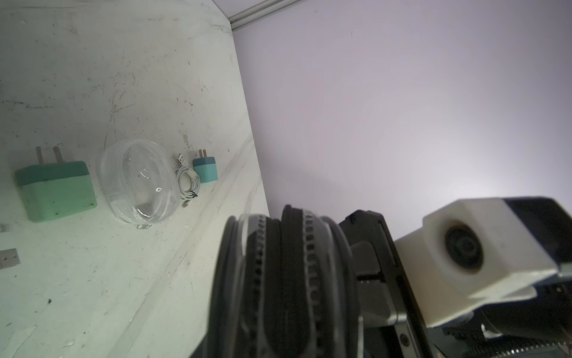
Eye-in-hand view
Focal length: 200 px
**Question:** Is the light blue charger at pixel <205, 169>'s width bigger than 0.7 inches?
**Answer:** Yes

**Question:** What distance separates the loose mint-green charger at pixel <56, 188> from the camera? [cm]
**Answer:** Estimated at 17.7 centimeters.

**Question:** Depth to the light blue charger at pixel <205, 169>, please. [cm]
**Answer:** 38.7 centimeters.

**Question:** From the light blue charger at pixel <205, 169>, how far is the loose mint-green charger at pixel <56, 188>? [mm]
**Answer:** Roughly 218 millimeters.

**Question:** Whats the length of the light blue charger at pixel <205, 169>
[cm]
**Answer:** Roughly 6.5 centimeters.

